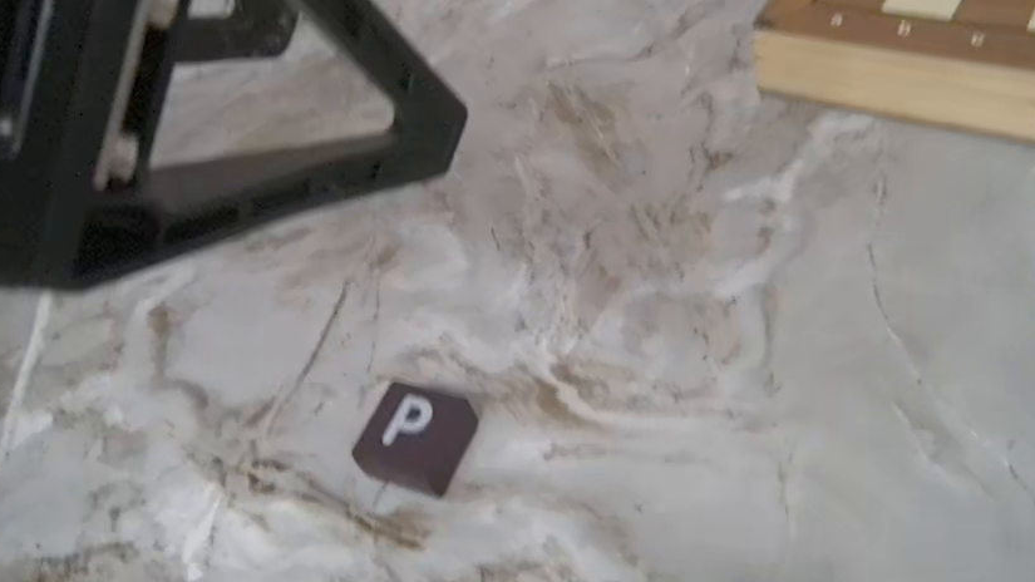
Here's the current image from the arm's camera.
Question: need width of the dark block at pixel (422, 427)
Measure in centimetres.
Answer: 3.3 centimetres

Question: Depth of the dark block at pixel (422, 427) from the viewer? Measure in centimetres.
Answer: 28.0 centimetres

